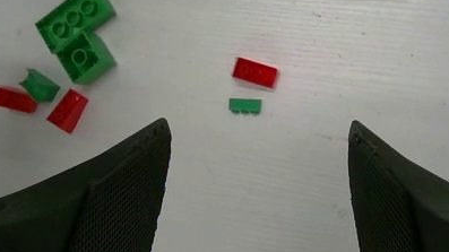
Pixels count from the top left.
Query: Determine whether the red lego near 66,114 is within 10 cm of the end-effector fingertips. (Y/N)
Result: N
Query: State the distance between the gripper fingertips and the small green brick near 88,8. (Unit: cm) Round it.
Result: 28 cm
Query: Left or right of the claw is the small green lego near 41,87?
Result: left
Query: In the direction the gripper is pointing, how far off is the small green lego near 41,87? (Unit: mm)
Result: 148 mm
